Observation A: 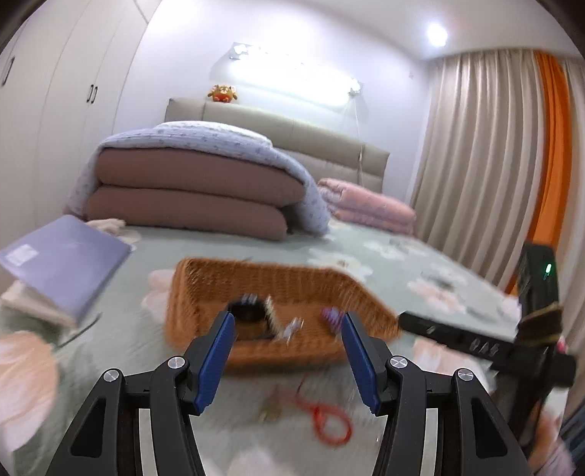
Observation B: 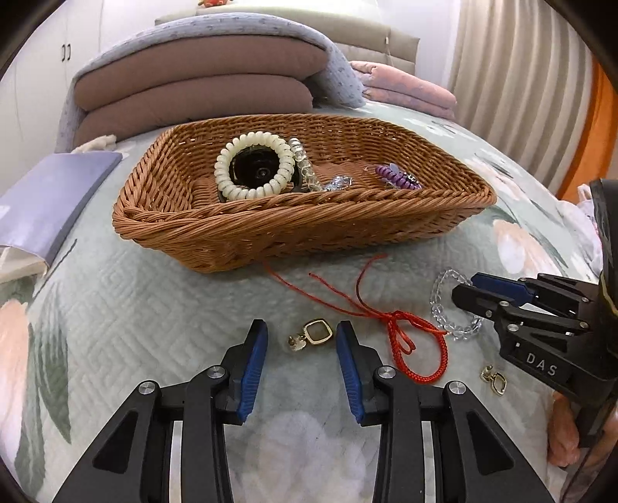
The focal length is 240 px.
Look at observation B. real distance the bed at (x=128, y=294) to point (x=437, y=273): 0.24 m.
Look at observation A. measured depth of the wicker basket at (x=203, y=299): 0.33 m.
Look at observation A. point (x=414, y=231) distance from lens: 2.17 m.
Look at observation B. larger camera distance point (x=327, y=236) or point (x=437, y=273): Point (x=437, y=273).
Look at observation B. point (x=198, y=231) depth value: 0.09 m.
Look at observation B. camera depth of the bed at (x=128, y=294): 0.13 m.
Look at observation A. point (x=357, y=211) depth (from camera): 1.39 m.
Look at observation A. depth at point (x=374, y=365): 0.07 m.
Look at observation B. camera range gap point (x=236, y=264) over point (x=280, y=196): 0.04 m.
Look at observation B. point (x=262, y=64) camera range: 0.40 m.
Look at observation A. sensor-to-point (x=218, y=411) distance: 0.17 m.
